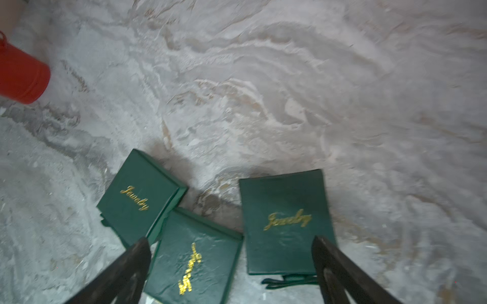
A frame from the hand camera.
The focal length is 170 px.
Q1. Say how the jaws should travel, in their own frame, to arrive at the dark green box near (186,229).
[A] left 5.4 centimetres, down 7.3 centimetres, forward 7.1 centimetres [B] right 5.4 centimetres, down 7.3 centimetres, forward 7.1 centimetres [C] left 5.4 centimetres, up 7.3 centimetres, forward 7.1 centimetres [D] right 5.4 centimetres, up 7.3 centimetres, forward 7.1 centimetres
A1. A

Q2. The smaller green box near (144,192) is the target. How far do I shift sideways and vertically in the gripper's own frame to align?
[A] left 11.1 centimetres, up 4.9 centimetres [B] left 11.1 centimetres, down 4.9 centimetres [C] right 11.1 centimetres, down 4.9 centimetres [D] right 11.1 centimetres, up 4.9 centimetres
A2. B

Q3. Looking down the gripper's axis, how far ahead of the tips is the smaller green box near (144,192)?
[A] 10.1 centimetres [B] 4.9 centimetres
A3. A

